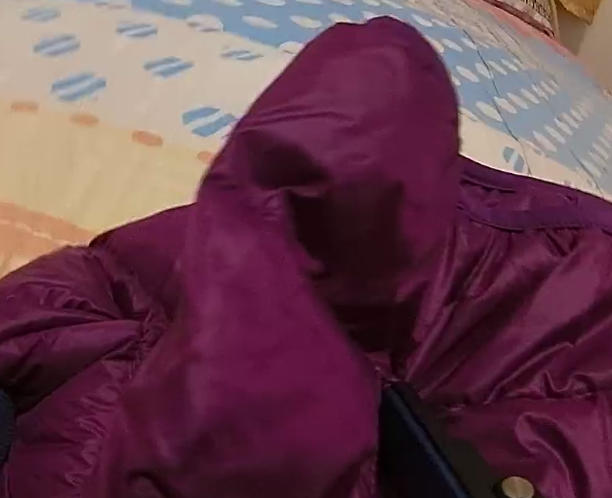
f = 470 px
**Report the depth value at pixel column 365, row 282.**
about 129 mm

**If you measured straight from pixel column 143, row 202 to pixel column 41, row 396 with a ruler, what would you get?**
about 98 mm

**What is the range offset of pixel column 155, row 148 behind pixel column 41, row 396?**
about 106 mm

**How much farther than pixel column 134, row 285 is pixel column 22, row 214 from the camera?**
about 33 mm

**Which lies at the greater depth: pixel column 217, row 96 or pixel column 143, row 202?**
pixel column 217, row 96

